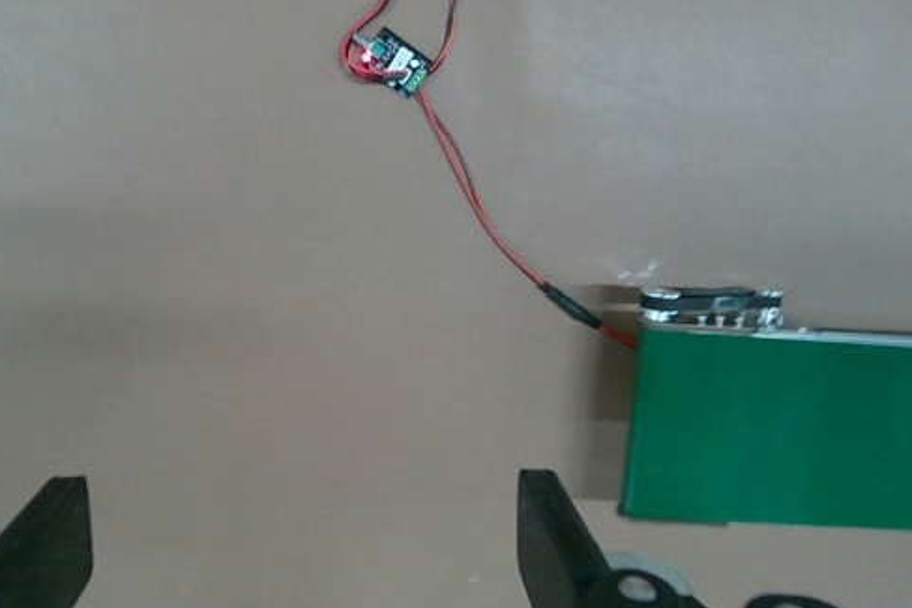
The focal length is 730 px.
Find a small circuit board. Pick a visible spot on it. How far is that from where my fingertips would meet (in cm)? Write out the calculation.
Where the fingertips would meet: at (308, 489), depth ≈ 16.4 cm
Small circuit board: at (396, 57), depth ≈ 56.5 cm
Forward = object depth − fingertip depth = 56.5 − 16.4 = 40.1 cm
Right of the fingertips ≈ 4.3 cm
Down from the fingertips ≈ -18.6 cm
Distance = √(forward² + right² + down²) = √(40.1² + 4.3² + (-18.6)²) = 44.4 cm
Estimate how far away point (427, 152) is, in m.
0.585
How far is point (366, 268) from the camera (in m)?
0.596
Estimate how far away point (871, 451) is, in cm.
54.6
